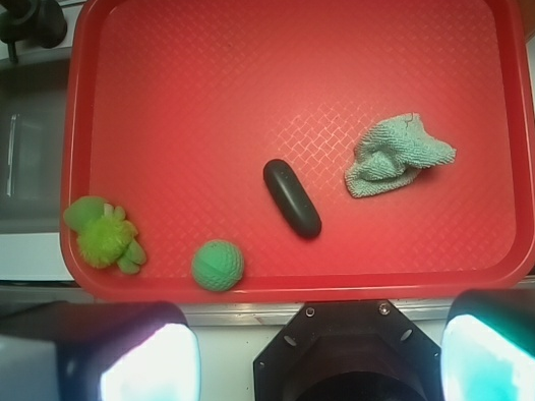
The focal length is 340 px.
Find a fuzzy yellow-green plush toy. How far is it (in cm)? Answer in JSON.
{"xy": [105, 234], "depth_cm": 25.6}
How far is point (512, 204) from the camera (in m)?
0.28
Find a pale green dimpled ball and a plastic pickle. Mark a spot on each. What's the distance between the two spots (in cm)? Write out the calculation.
Pale green dimpled ball: at (217, 264), depth ≈ 25.1 cm
Plastic pickle: at (291, 198), depth ≈ 26.4 cm
Offset in the image plane ≈ 7.4 cm
Depth offset = 26.4 − 25.1 = 1.3 cm
Total distance = √(offset in the image plane² + depth offset²) = √(7.4² + 1.3²) = 7.5 cm
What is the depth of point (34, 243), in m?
0.28
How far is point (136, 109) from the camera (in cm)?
28.9
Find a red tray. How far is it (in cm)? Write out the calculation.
Location: (306, 9)
Opposite edges: (65, 136), (534, 128)
Span in the image = √((534 − 65)² + (136 − 128)²) = 469 px
Physical span ≈ 39.7 cm
Depth = focal length × physical span / span in the image = 340 × 39.7 / 469 = 28.8 cm
